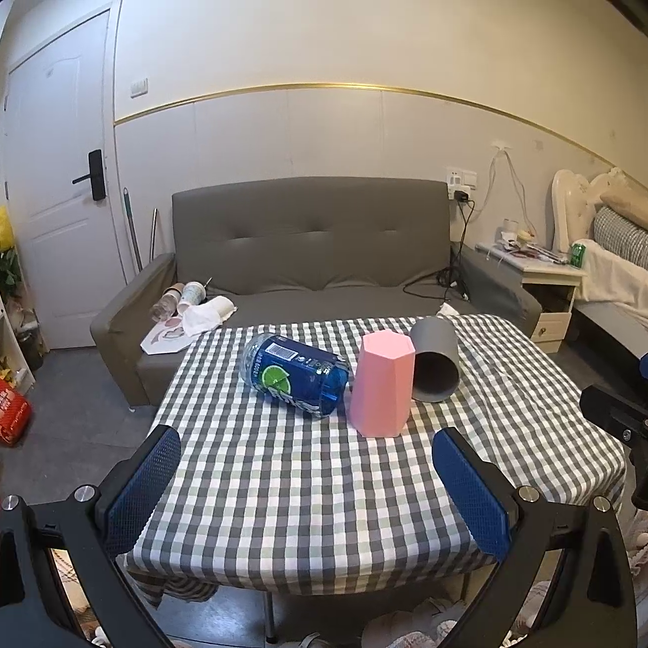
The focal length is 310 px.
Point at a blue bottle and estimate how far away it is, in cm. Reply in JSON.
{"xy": [295, 374], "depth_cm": 31.2}
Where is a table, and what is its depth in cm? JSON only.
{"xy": [317, 499], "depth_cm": 24.1}
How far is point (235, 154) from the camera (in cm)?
107.8
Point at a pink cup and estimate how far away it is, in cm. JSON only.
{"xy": [383, 384], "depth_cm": 27.0}
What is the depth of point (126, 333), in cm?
83.8
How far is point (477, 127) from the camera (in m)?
1.002
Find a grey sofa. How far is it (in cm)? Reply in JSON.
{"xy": [312, 249], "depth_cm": 116.7}
